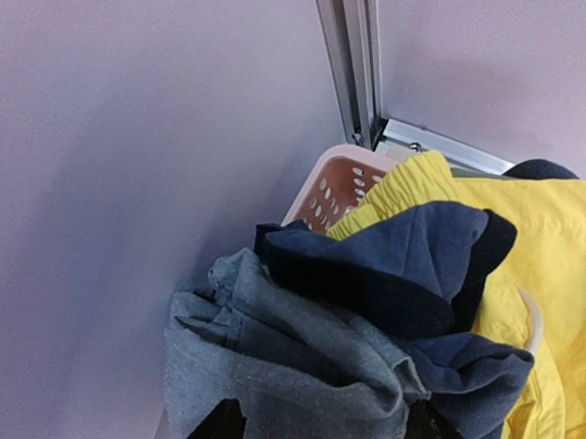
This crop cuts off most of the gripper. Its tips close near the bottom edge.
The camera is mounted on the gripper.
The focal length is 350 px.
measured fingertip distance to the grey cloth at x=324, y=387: 1.2 centimeters.
